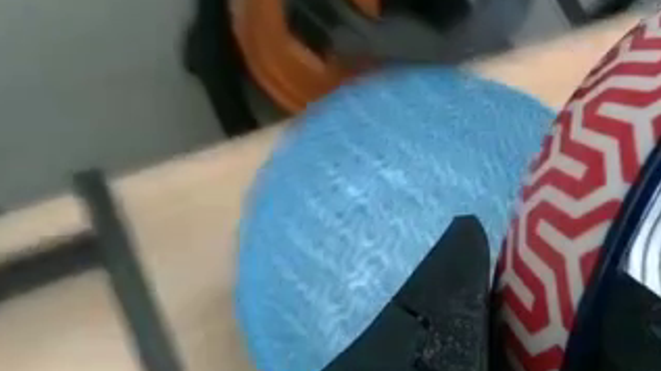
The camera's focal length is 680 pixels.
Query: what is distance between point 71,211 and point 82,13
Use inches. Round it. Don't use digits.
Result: Thirty-eight inches.
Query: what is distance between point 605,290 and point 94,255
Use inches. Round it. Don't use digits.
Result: Fifteen inches.
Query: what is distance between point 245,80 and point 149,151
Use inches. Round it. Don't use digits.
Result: Nine inches.
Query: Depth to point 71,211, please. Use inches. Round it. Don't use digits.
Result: Seventeen inches.
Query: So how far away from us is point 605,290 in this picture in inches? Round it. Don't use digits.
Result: Three inches.
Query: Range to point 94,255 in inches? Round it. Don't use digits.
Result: Seventeen inches.
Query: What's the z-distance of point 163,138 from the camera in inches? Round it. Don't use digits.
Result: Forty-nine inches.
